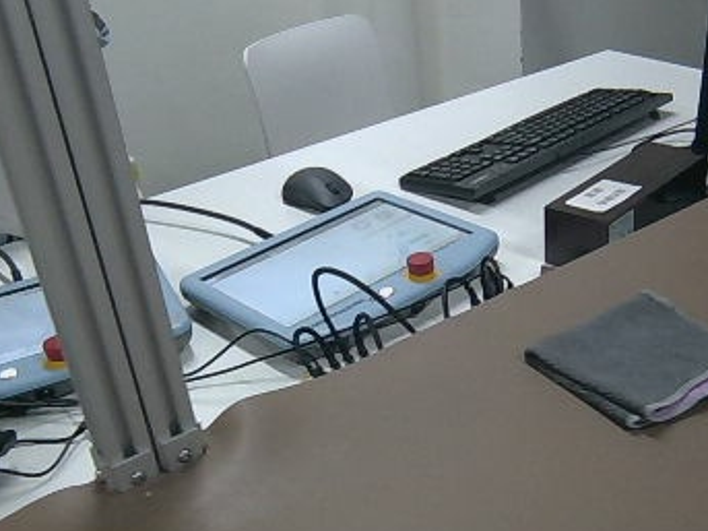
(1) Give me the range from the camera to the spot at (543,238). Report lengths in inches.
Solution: Depth: 43.8 inches.
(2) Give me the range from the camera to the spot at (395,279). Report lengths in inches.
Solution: Depth: 39.2 inches.
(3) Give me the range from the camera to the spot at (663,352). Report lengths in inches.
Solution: Depth: 26.4 inches.
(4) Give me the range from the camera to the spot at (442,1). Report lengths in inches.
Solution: Depth: 101.3 inches.
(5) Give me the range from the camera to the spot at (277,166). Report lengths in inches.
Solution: Depth: 55.4 inches.
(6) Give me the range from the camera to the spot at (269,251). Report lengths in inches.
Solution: Depth: 43.1 inches.
